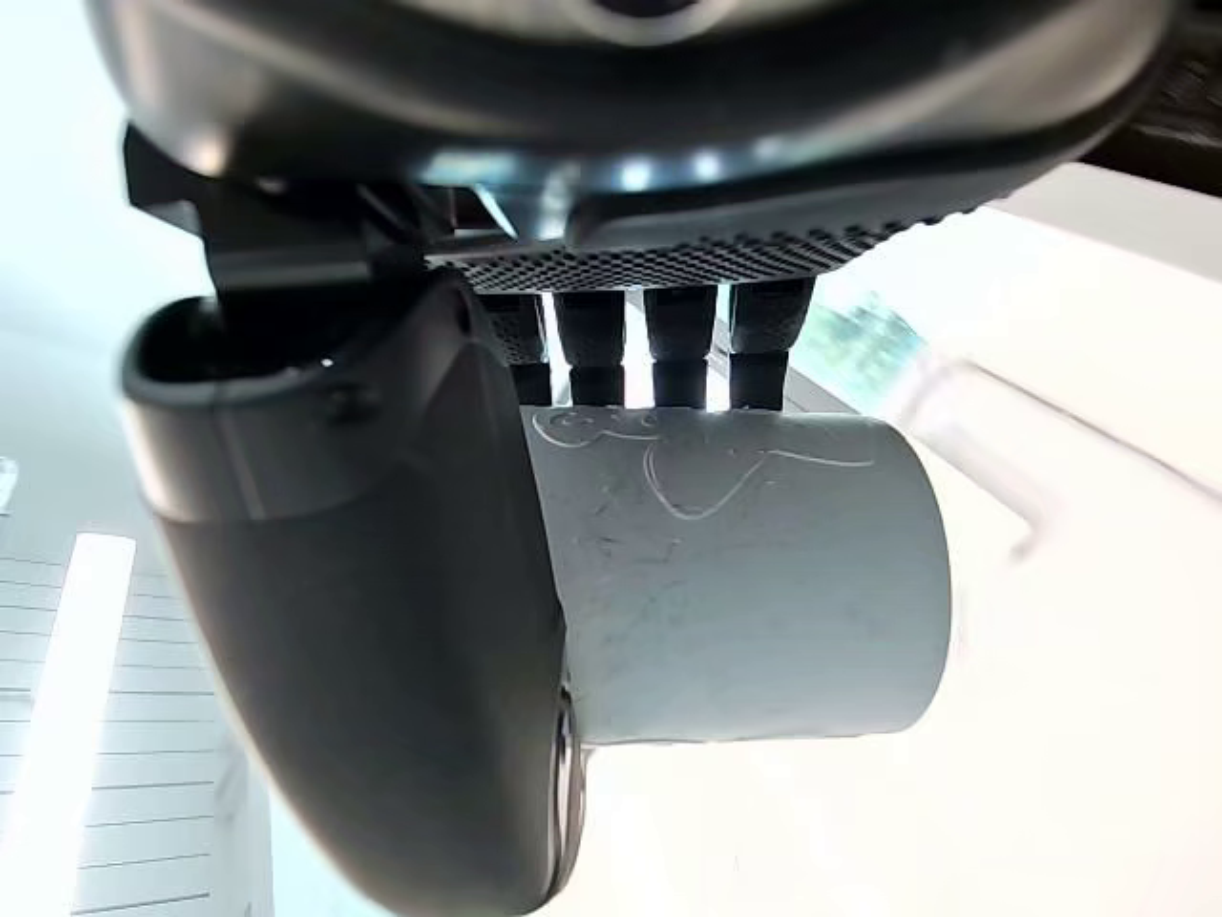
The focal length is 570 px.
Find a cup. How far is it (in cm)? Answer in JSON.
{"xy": [743, 575], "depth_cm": 9.6}
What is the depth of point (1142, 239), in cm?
32.7
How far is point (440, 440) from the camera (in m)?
0.051
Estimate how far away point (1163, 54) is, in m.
0.045
